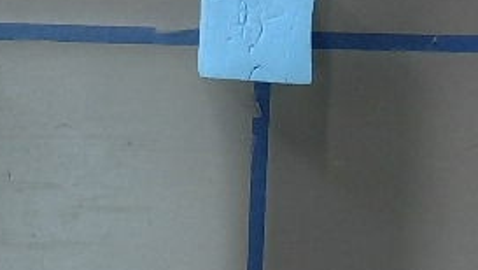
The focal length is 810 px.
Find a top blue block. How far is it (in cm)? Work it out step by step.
Pixel: (254, 18)
Opposite edges: (201, 18), (311, 26)
Size in the image = sqrt((311 - 201)^2 + (26 - 18)^2) = 110 px
Actual size: about 5.7 cm
Distance from the camera = focal length * actual size / size in the image = 810 * 5.7 / 110 = 42.0 cm
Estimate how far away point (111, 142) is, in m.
0.489
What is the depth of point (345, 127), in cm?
49.1
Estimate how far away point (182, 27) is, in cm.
47.5
